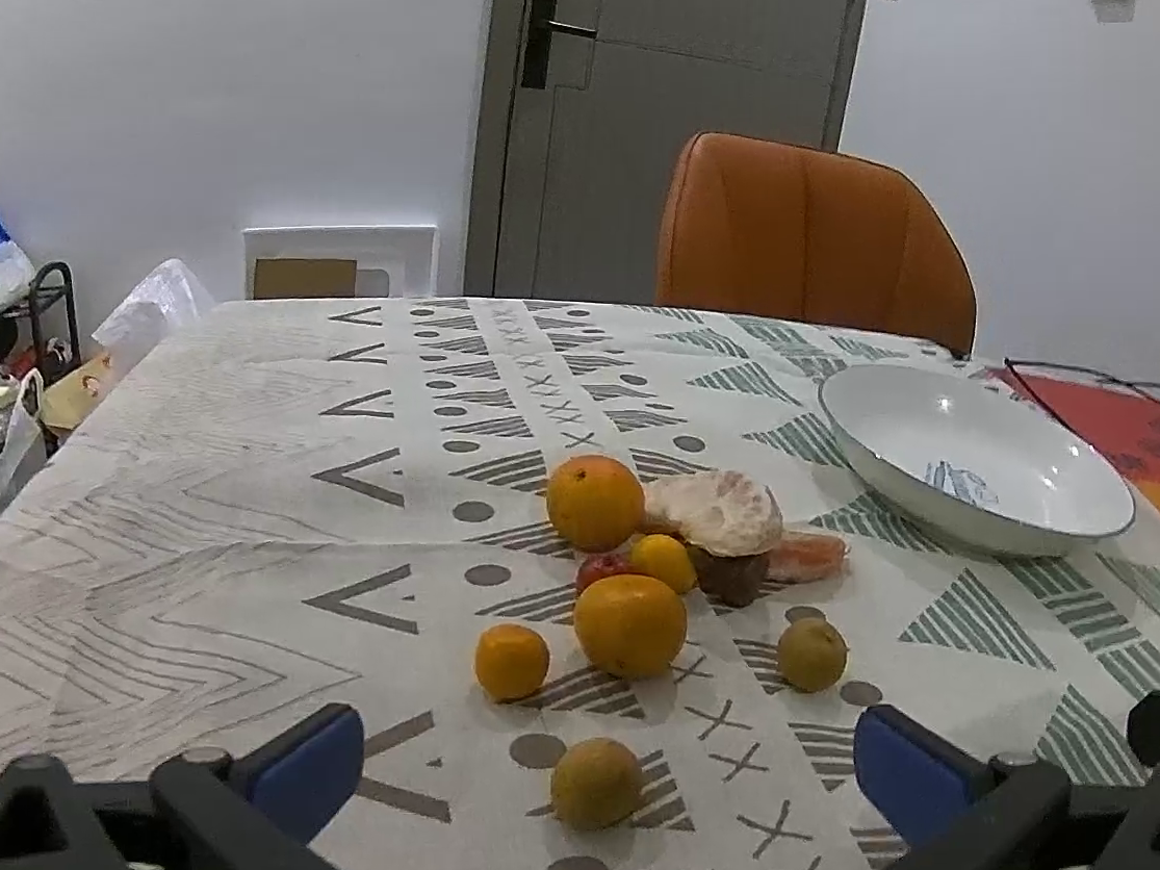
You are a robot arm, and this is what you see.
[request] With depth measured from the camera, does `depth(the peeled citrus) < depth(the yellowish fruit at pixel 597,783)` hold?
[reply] No
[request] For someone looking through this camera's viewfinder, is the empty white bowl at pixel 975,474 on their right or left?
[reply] Right
